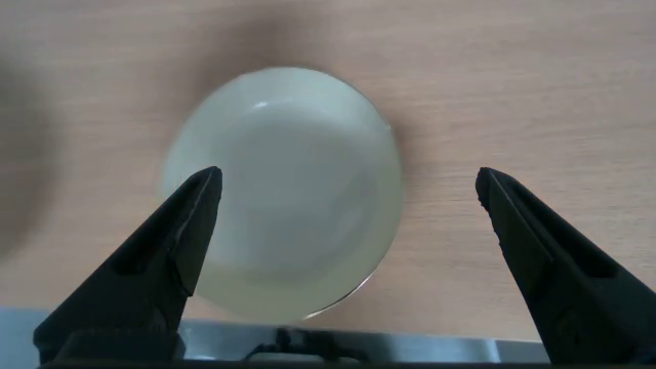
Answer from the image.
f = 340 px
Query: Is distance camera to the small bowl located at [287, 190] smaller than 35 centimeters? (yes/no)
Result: Yes
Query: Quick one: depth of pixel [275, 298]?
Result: Around 20.2 centimeters
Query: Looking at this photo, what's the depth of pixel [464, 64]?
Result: Around 21.9 centimeters
